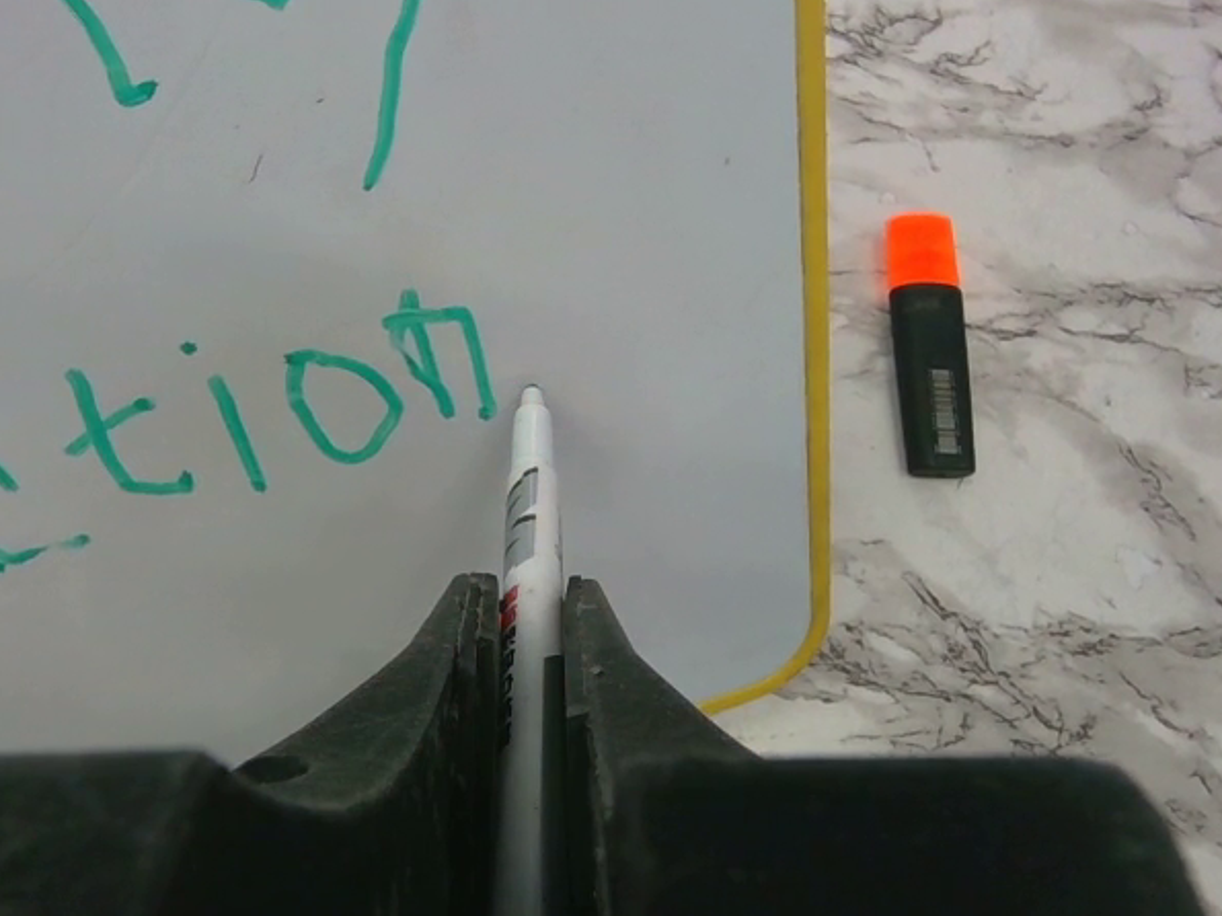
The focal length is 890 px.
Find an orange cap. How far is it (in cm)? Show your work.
Position in the image: (923, 237)
Edge pixels: (888, 253), (953, 248)
Size in pixels = sqrt((953 - 888)**2 + (253 - 248)**2) = 65 px
True size ~ 2.5 cm
Depth = focal length * true size / size in pixels = 890 * 2.5 / 65 = 34.2 cm
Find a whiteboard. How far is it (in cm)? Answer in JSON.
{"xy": [161, 251], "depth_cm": 16.0}
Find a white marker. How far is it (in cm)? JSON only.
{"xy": [528, 869], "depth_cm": 10.1}
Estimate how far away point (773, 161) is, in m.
0.18
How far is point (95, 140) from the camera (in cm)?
14.9
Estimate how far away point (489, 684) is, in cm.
11.1
